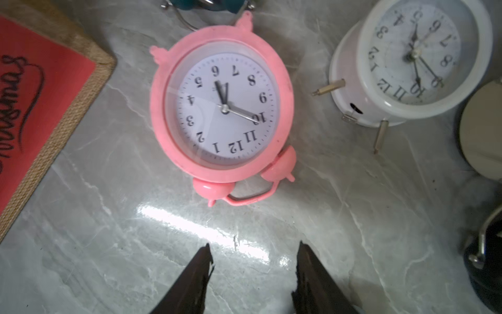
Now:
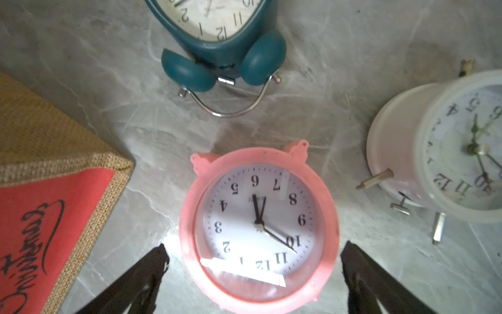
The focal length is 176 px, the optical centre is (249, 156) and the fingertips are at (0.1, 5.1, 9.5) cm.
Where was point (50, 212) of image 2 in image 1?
[29, 75]
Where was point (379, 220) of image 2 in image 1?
[333, 140]
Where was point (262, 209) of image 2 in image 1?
[226, 95]
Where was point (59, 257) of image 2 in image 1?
[36, 138]
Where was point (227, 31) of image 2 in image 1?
out of view
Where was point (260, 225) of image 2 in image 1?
[226, 106]
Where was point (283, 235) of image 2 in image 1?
[249, 115]
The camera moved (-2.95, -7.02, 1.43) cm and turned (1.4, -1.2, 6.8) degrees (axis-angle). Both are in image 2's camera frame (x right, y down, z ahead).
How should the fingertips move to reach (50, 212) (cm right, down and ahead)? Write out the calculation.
Match in image 1: (29, 75)
Lens distortion: small, but non-square pixels can throw off triangulation
Depth ~ 12.3 cm
Right of the camera ~ -14.0 cm
Down from the camera ~ 3.7 cm
From the fingertips = (right, down, depth) - fingertips = (-14.0, 3.7, 12.3) - (0.1, 5.1, 9.5) = (-14.1, -1.4, 2.8) cm
Between the fingers? no
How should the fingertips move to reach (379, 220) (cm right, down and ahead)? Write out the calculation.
Match in image 1: (333, 140)
Lens distortion: small
Corrected for the turn = (333, 140) rotated by (-1.4, 1.2, -6.8) degrees = (335, 134)
Disparity in y = 134 - 220 = -86 px
Pixels from centre = 134 - 156 = -22 px
Depth = (focal length * move down - pixels from centre * move ahead) / disparity = (176 * (-7.02) - (-22) * 1.43) / (-86) = (-1235.52 - (-31.46)) / (-86) = -1204.06 / (-86) = 14.0 cm
Right of the camera ~ 10.3 cm
Down from the camera ~ 4.8 cm
From the fingertips = (right, down, depth) - fingertips = (10.3, 4.8, 14.0) - (0.1, 5.1, 9.5) = (10.2, -0.3, 4.5) cm
Between the fingers? no
